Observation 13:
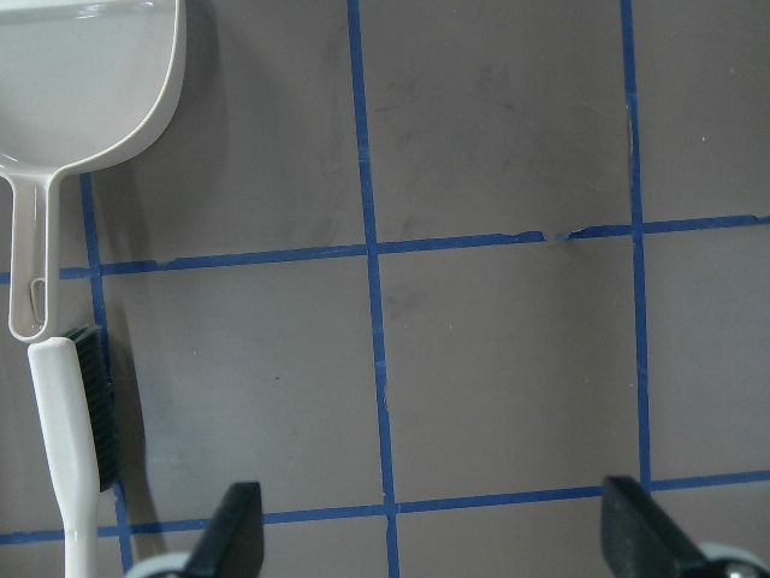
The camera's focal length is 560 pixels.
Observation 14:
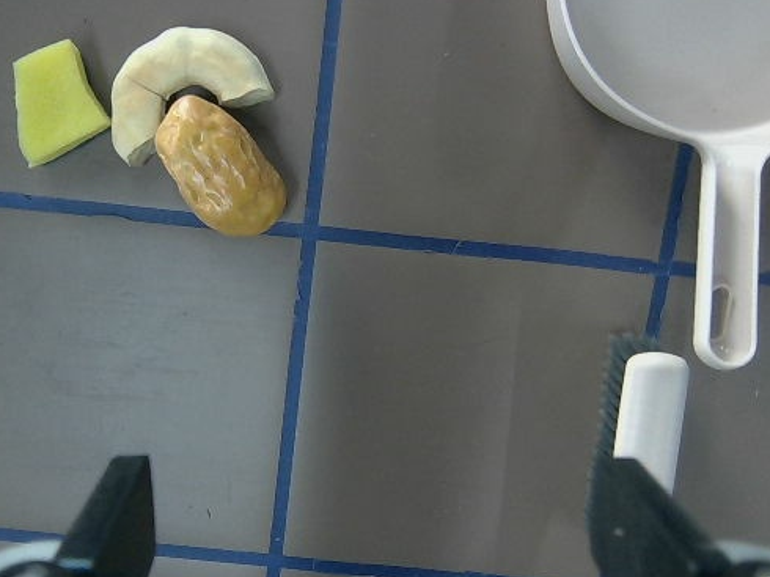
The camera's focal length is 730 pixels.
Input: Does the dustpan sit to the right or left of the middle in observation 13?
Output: left
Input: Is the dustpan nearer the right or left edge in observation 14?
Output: right
